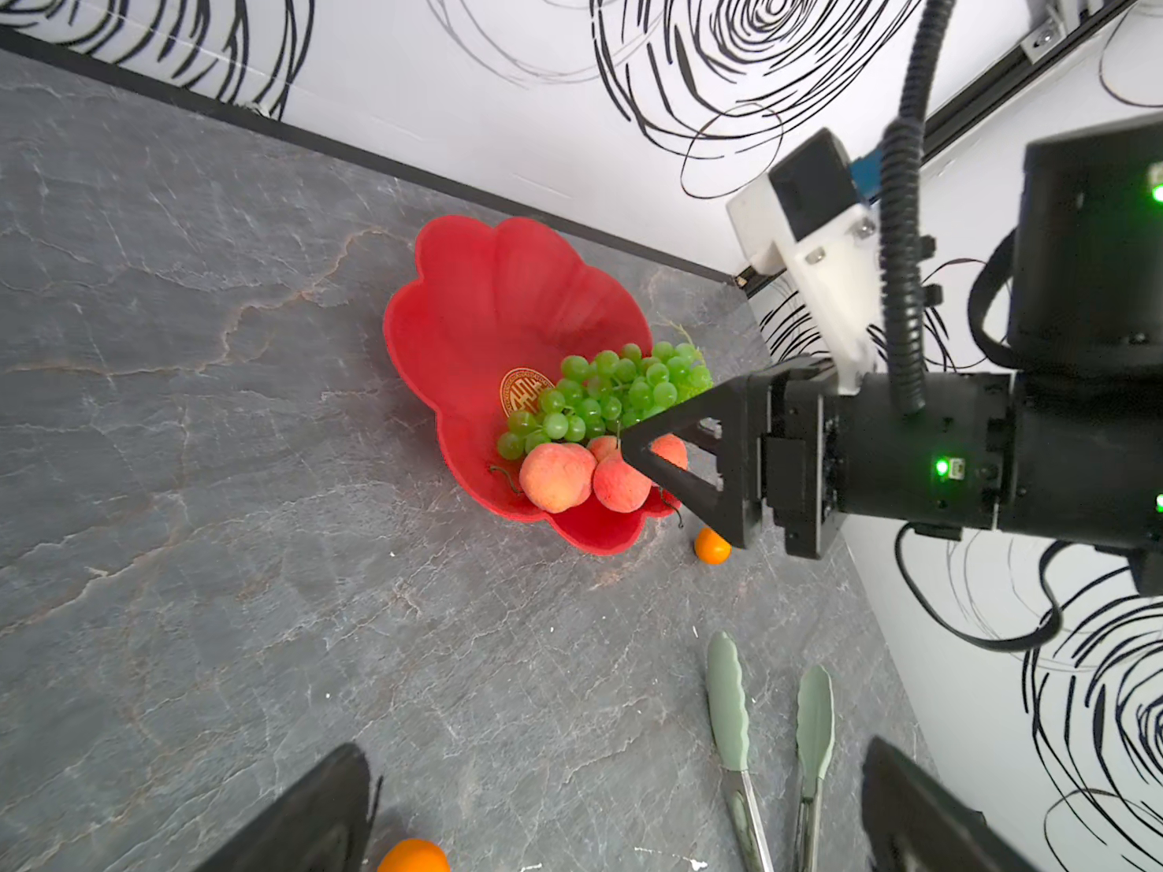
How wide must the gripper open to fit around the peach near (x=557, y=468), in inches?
1.8 in
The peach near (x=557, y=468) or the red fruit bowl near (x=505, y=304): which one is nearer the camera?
The peach
